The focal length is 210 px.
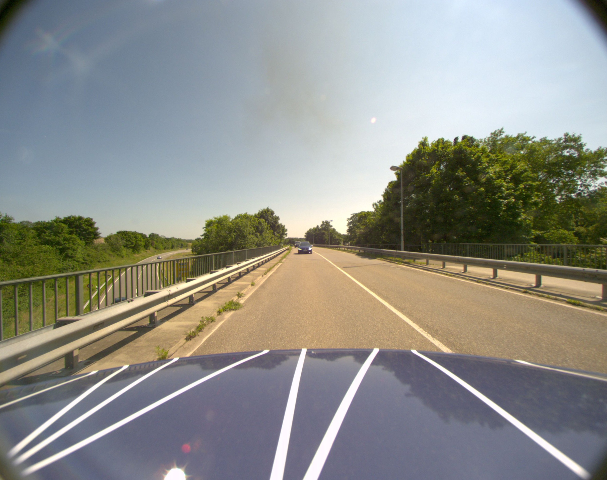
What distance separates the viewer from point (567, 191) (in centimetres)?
2530

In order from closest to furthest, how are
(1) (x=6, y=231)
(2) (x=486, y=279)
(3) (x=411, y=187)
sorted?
1. (2) (x=486, y=279)
2. (3) (x=411, y=187)
3. (1) (x=6, y=231)

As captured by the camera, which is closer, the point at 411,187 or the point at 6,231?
the point at 411,187

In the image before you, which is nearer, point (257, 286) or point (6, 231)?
point (257, 286)

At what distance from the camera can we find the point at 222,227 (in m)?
30.2

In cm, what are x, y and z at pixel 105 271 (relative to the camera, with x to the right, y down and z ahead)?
(-5294, 764, 5667)

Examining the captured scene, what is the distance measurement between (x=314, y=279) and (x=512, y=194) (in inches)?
713

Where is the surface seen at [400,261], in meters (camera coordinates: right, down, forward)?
(6.44, 1.26, 14.27)

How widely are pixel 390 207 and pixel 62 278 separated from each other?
4890cm

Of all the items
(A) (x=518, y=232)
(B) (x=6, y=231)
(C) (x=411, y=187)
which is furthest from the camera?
(B) (x=6, y=231)

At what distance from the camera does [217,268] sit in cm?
908

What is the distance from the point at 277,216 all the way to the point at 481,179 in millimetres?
33298

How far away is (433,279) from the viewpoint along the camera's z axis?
334 inches

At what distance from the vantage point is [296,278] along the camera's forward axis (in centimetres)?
952

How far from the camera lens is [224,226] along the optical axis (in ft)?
92.2

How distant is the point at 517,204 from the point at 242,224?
1095 inches

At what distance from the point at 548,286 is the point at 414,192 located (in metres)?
16.3

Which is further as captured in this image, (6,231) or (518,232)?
(6,231)

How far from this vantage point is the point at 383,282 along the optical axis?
8254 mm

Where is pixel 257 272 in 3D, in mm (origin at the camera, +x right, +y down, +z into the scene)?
(-2464, 1602, 11234)

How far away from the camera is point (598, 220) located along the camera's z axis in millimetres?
30360

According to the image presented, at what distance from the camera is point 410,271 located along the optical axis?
10.5m

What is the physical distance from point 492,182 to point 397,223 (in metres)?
7.96
